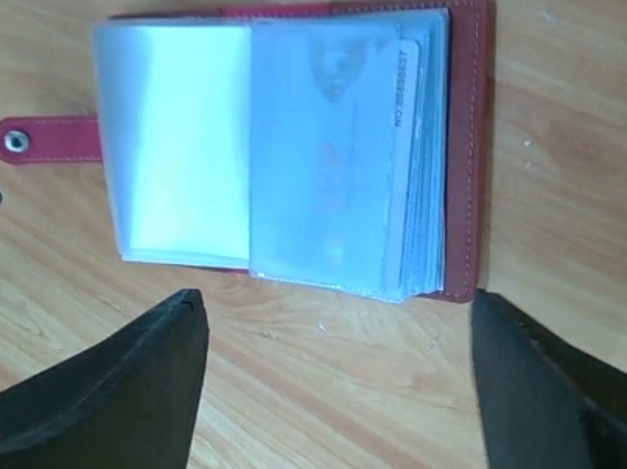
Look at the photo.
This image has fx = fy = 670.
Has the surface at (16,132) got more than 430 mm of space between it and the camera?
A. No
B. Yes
A
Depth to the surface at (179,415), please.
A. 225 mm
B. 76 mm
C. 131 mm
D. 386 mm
C
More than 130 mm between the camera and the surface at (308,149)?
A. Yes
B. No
A
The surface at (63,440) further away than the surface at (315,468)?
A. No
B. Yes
A
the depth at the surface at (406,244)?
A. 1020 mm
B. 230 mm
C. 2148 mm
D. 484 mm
B
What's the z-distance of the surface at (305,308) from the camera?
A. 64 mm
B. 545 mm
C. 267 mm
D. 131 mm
C
